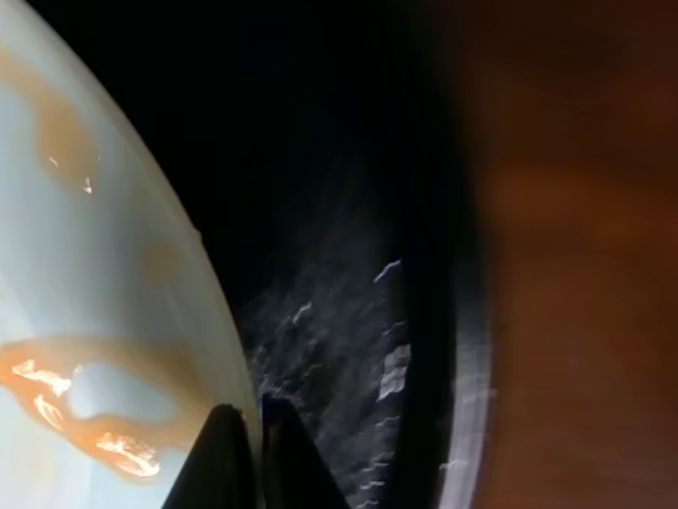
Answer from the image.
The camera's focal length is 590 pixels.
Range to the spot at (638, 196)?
about 14.5 centimeters
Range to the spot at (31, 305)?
about 10.8 centimeters
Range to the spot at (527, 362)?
about 15.2 centimeters
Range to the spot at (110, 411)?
about 11.5 centimeters
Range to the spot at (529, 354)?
about 15.2 centimeters
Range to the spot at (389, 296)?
about 13.9 centimeters
